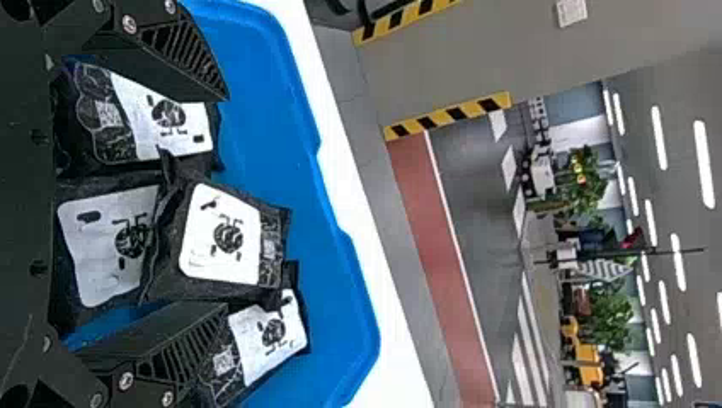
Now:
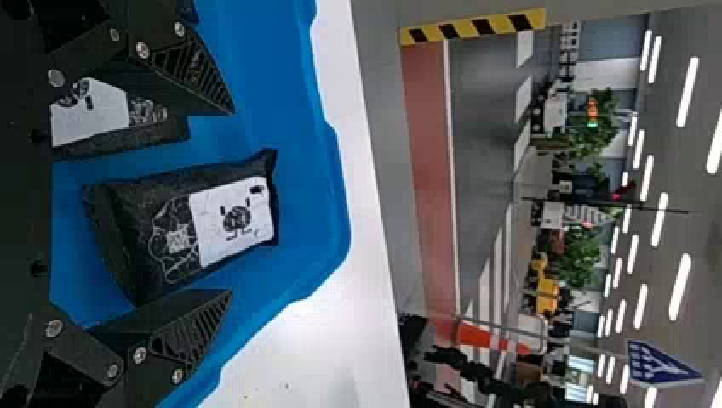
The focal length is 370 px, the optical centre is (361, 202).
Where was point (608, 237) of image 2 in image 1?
[633, 288]
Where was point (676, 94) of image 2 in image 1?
[650, 140]
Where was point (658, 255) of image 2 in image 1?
[690, 299]
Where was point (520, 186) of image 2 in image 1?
[528, 251]
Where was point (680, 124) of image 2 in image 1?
[663, 167]
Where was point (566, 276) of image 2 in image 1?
[602, 338]
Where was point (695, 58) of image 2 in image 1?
[655, 107]
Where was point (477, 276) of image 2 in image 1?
[508, 353]
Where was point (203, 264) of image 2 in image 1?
[247, 382]
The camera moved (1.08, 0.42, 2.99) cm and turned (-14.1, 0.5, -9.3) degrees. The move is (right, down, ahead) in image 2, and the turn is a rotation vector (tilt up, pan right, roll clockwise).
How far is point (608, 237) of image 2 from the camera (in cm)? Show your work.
Same point in image 1: (633, 288)
Lens distortion: small
Corrected for the turn = (633, 288) rotated by (14.1, -0.5, 9.3) degrees = (608, 236)
Parallax in y = 236 - 237 = -1 px, too small to triangulate
Estimated depth: about 1073.0 cm
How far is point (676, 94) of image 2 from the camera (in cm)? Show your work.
Same point in image 1: (650, 140)
Lens distortion: small
Corrected for the turn = (650, 140) rotated by (14.1, -0.5, 9.3) degrees = (676, 93)
Parallax in y = 93 - 94 = -1 px, too small to triangulate
Estimated depth: about 728.0 cm
